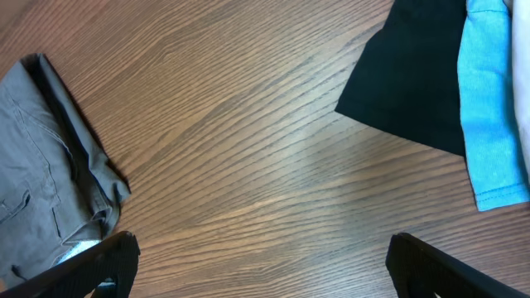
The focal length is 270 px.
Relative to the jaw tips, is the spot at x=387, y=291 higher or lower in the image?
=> Lower.
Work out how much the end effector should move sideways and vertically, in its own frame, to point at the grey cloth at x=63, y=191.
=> Left: 28.3 cm; down: 14.1 cm.
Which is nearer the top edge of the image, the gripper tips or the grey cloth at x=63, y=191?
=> The grey cloth at x=63, y=191.
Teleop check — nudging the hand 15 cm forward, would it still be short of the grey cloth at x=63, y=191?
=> Yes.
